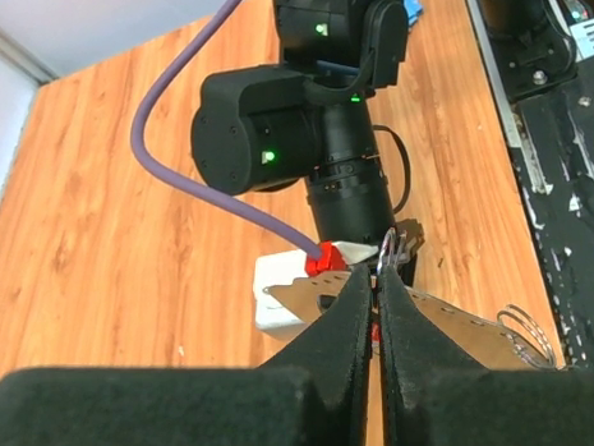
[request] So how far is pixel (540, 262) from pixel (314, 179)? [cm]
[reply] 20.8
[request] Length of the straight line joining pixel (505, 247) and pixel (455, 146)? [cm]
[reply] 12.3
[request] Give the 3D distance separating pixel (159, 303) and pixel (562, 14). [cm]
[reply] 52.5
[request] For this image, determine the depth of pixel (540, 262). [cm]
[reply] 43.4
